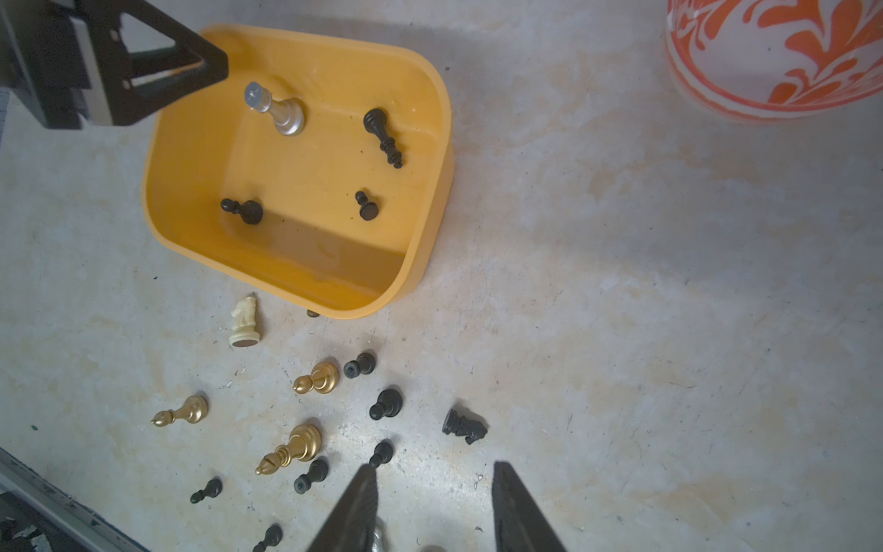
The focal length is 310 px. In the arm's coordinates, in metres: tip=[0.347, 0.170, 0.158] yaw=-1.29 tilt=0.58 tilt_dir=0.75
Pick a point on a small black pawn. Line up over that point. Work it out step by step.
Small black pawn: pixel (387, 407)
Where the gripper would land: (492, 371)
Offset right in the image ~ -0.080 m
Offset up in the image ~ -0.029 m
Image right, in the arm's axes = (cos(yaw), sin(yaw)) = (cos(-1.29), sin(-1.29)) = (0.277, -0.961)
Image up, in the arm's axes = (-sin(yaw), cos(yaw)) = (0.961, 0.277)
Move = offset right * image right + offset up * image up = -0.080 * (0.277, -0.961) + (-0.029) * (0.961, 0.277) = (-0.050, 0.069) m
Goal = tip + move = (0.347, 0.170) + (-0.050, 0.069) = (0.297, 0.239) m
Length of the move = sqrt((-0.050)**2 + 0.069**2) = 0.085 m
Lined up already (within 0.02 m)? 0.085 >= 0.02, so no
